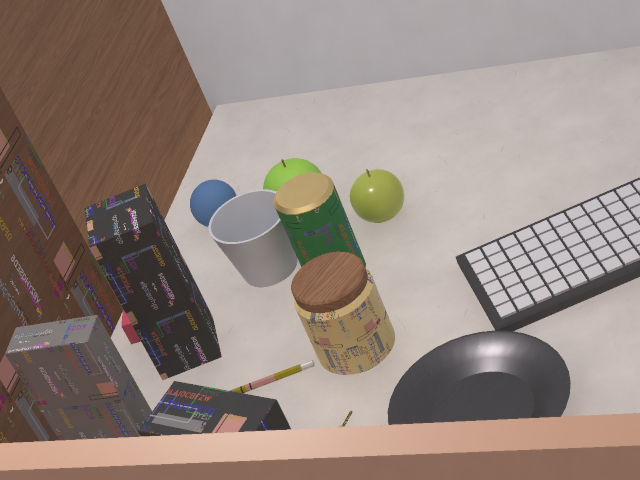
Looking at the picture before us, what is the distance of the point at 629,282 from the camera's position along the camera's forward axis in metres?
1.466

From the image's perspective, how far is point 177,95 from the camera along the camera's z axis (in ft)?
12.245

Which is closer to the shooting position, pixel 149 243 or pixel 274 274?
pixel 149 243

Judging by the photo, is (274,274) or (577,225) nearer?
(577,225)

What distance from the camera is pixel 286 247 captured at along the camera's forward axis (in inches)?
64.00

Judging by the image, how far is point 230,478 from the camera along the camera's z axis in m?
0.771

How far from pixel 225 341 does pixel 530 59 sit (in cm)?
53.2

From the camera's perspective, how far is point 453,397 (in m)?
1.418

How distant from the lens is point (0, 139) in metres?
2.058

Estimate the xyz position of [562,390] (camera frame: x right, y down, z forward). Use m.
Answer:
(0.221, 0.137, 1.359)

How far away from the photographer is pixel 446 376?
1436 mm

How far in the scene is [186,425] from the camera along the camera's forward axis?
4.586ft

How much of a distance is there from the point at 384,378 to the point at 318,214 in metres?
0.185

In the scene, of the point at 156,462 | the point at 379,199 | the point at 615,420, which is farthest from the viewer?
the point at 379,199

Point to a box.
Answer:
[78,379]

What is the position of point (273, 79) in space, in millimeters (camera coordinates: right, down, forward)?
(-60, -207, 1926)

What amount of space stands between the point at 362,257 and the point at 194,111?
2100 millimetres

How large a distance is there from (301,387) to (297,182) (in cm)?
21.7
